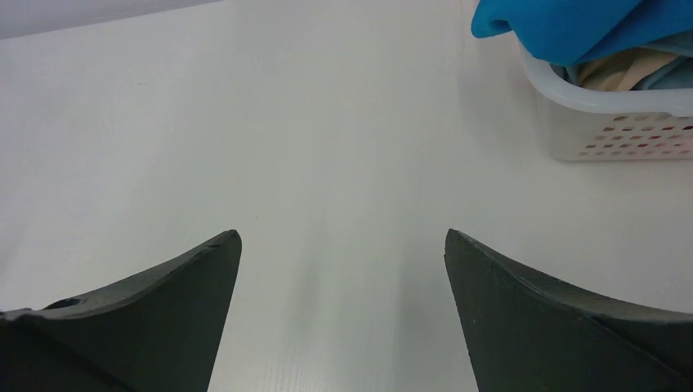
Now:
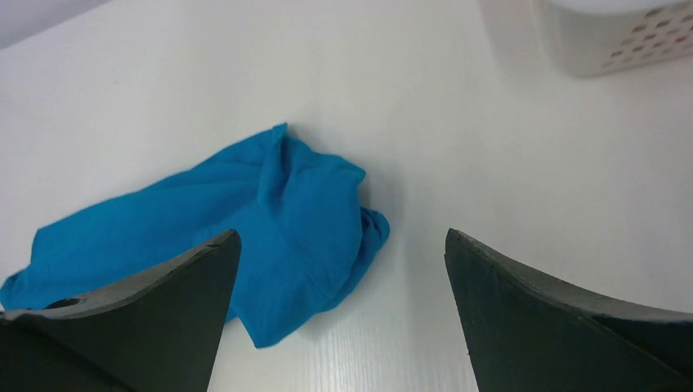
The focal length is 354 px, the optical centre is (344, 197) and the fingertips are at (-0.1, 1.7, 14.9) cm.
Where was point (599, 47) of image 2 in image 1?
[577, 138]
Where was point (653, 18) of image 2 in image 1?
[620, 122]
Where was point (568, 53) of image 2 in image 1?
[552, 138]
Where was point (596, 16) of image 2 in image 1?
[575, 111]
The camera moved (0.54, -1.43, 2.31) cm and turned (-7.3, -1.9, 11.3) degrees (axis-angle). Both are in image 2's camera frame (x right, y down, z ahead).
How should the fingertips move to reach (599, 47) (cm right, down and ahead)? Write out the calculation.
Match in image 1: (577, 138)
Lens distortion: small
With the camera's turn undone = (577, 138) rotated by (7.3, 1.9, -11.3) degrees = (582, 39)
Disparity in x = 582 - 599 = -17 px
Pixels from centre = 582 - 344 = 238 px
Depth = (focal length * move right - pixels from centre * move ahead) / disparity = (354 * 0.54 - 238 * 2.31) / (-17) = (191.16 - 549.78) / (-17) = -358.62 / (-17) = 21.1 cm
Right of the camera: about 15.4 cm
Down from the camera: about -9.1 cm
Offset = (right, down, depth) - fingertips = (15.4, -9.1, 21.1) - (-0.1, 1.7, 14.9) = (15.5, -10.8, 6.2) cm
Would the fingertips close on that exact spot? no
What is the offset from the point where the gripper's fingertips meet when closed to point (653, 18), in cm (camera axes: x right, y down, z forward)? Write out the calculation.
Match in image 1: (620, 122)
Lens distortion: small
With the camera's turn undone = (620, 122) rotated by (7.3, 1.9, -11.3) degrees = (627, 12)
Disparity in x = 627 - 653 = -26 px
Pixels from centre = 627 - 344 = 283 px
Depth = (focal length * move right - pixels from centre * move ahead) / disparity = (354 * 0.54 - 283 * 2.31) / (-26) = (191.16 - 653.73) / (-26) = -462.57 / (-26) = 17.8 cm
Right of the camera: about 15.7 cm
Down from the camera: about -9.1 cm
Offset = (right, down, depth) - fingertips = (15.7, -9.1, 17.8) - (-0.1, 1.7, 14.9) = (15.8, -10.8, 2.9) cm
Would the fingertips close on that exact spot? no
